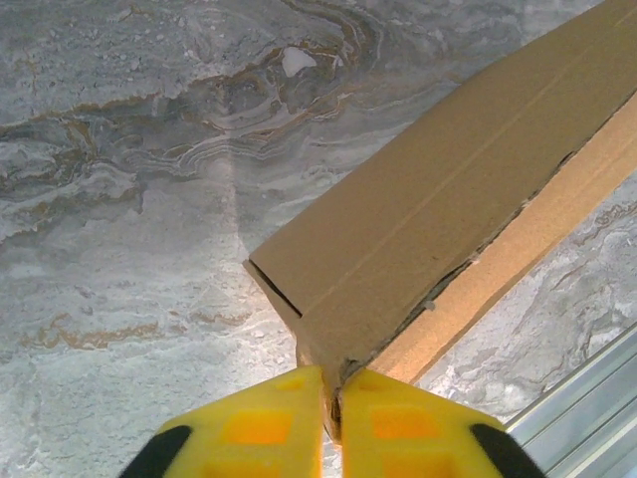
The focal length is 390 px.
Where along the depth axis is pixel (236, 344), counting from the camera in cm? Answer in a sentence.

It's about 24.0 centimeters away.

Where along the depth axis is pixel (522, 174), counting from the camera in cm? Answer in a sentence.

It's about 11.0 centimeters away.

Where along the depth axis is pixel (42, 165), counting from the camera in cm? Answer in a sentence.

It's about 21.7 centimeters away.

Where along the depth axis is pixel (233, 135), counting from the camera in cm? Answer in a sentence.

It's about 24.0 centimeters away.

